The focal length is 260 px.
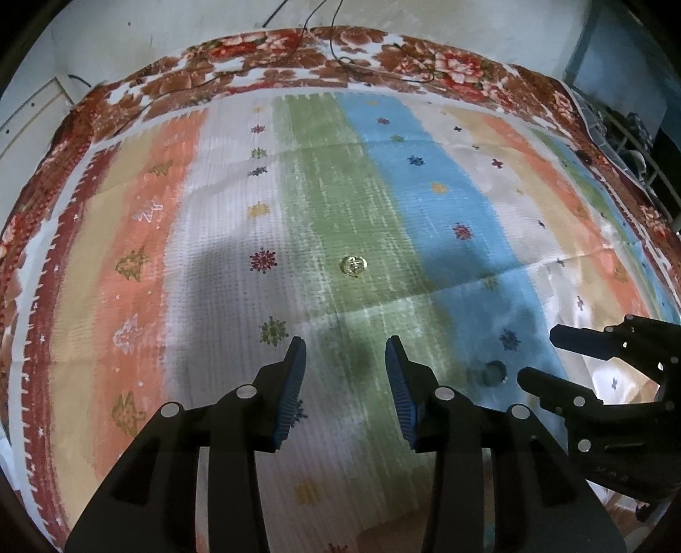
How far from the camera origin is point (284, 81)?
1.318 feet

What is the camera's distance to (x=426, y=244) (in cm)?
23.1

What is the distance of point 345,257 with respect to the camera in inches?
8.44

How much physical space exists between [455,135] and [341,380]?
1.329 feet

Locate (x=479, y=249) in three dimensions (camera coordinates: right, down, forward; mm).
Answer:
(133, -31, 233)

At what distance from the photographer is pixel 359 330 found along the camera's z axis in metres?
0.186

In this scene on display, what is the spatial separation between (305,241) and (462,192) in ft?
0.631

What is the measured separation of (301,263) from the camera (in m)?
0.208

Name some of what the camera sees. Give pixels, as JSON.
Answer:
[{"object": "gold ring", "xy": [353, 265]}]

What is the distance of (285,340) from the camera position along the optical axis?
17.6 cm

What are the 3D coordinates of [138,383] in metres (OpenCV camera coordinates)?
(-0.156, 0.078, 0.140)

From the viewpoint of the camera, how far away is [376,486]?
0.132 metres

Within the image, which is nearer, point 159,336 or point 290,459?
point 290,459

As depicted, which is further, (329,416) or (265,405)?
(329,416)

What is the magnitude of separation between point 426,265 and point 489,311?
0.231ft

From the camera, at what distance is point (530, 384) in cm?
11.7

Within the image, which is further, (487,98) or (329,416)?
(487,98)

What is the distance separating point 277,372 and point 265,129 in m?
0.332
